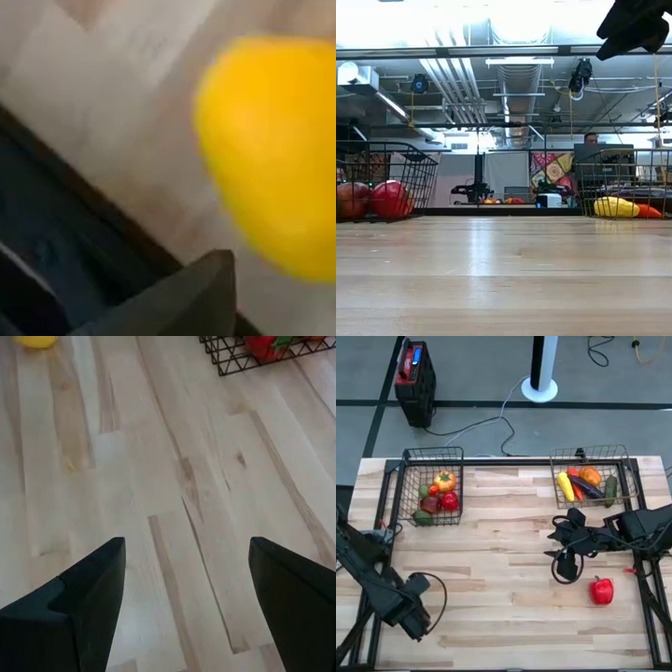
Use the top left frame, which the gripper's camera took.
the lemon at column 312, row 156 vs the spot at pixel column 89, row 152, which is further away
The more distant is the spot at pixel column 89, row 152.
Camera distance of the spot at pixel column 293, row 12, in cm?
16.5 cm from the camera.
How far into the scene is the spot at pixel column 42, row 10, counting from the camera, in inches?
8.1 in from the camera.
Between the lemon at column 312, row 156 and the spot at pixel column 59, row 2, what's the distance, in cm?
My estimate is 10.4 cm.
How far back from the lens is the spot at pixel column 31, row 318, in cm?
The spot at pixel column 31, row 318 sits about 23.7 cm away.
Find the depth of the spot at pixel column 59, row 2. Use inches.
8.0 in or so.
